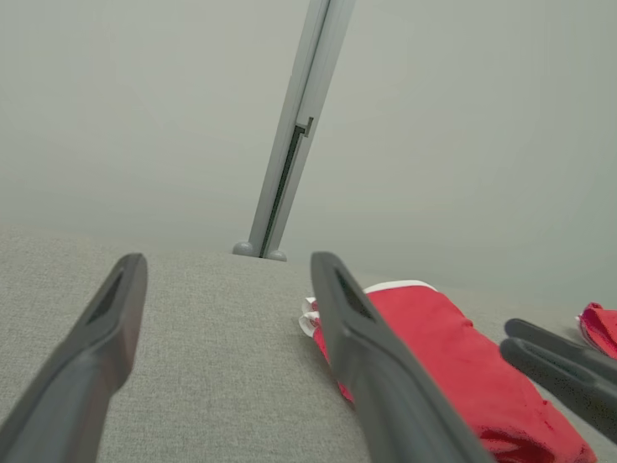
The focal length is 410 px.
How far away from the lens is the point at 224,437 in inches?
9.49

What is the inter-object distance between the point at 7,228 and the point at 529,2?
0.834 metres

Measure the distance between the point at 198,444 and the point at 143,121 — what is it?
1.888 feet

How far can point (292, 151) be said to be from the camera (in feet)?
2.518

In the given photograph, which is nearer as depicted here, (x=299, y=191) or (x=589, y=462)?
(x=589, y=462)

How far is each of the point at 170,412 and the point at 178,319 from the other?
0.094m

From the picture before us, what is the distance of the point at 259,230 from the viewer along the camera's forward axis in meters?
0.817

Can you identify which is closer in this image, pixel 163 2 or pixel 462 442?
pixel 462 442

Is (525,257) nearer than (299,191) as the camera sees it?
No

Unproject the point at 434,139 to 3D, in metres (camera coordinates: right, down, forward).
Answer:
(0.222, -0.167, 0.795)

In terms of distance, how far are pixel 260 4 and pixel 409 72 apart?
271mm

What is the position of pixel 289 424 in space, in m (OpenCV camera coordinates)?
(-0.013, 0.124, 0.266)

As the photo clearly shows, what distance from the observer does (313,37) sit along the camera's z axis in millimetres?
685

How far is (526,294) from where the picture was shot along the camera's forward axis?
3.284 ft

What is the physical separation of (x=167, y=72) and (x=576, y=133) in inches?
29.56

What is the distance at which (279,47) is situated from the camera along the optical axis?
676 millimetres

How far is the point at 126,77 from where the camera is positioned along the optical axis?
629 millimetres

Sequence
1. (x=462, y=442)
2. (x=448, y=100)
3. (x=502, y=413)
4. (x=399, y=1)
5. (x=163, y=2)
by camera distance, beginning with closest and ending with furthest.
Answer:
(x=462, y=442) < (x=502, y=413) < (x=163, y=2) < (x=399, y=1) < (x=448, y=100)

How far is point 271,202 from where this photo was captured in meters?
0.796

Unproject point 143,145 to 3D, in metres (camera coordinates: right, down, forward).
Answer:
(-0.285, -0.149, 0.683)

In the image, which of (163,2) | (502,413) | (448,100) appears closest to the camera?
(502,413)

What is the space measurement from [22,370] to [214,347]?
132 millimetres

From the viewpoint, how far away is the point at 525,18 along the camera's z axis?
0.733 metres
